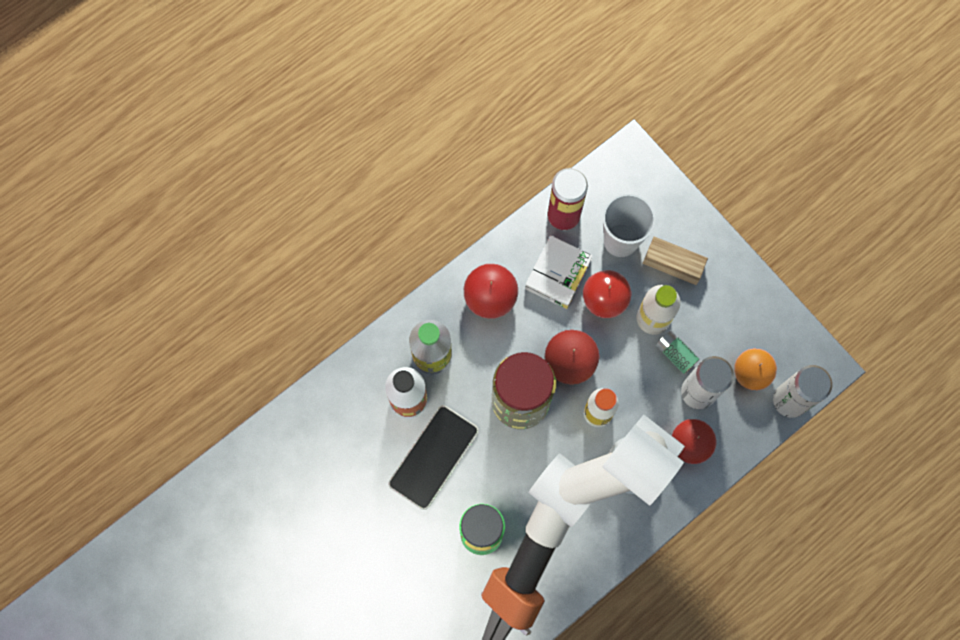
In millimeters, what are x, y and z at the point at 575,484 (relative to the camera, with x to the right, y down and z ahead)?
(113, 195, 1421)

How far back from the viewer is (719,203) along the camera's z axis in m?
2.520

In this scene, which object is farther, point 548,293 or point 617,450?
point 548,293

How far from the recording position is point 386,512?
1.760 metres

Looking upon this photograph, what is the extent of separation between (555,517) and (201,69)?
60.51 inches

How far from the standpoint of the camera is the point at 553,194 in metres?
1.757

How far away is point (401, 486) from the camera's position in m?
1.761

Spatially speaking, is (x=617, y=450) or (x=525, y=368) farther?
(x=525, y=368)

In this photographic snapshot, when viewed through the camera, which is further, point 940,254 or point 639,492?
point 940,254

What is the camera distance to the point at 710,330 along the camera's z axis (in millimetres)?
1831

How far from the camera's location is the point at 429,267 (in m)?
2.482

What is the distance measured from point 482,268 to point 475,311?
0.065 metres

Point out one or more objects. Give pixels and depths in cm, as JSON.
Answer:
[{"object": "jar", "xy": [481, 529], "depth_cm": 161.2}, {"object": "bottle", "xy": [658, 309], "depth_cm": 173.0}]

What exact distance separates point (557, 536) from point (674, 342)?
17.20 inches

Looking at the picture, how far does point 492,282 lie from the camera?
1.769 metres

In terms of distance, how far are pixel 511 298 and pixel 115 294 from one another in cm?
105.0

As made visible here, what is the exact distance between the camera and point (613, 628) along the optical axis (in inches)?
90.59

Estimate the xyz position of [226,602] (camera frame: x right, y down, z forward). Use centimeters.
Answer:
(-36.5, 40.7, 172.6)
